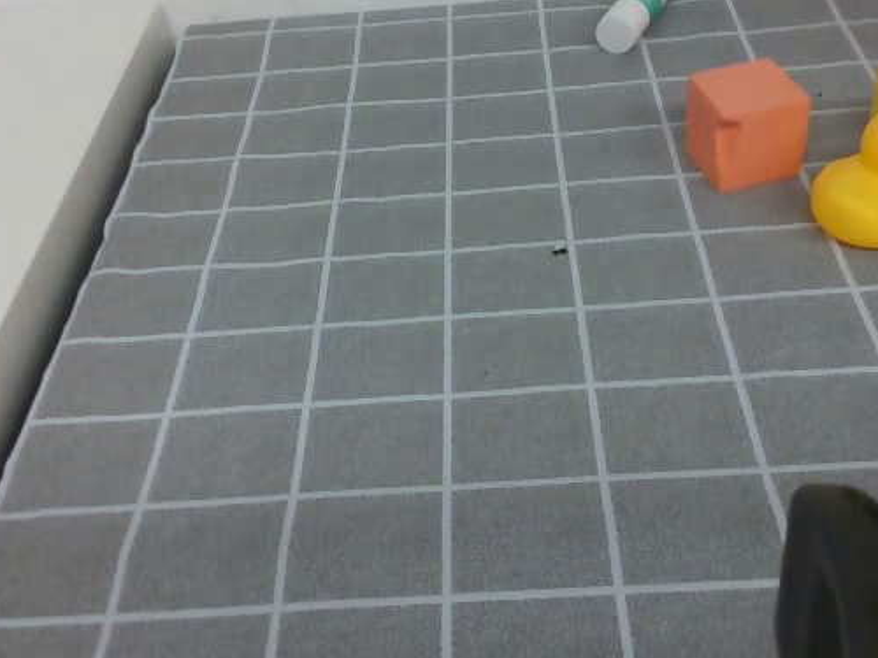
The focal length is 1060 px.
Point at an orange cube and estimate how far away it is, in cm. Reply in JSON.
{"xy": [747, 111], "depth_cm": 43.9}
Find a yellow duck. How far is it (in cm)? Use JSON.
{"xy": [875, 199], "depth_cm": 41.2}
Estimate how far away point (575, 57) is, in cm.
57.2
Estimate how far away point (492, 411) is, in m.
0.375
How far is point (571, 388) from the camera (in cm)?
38.0
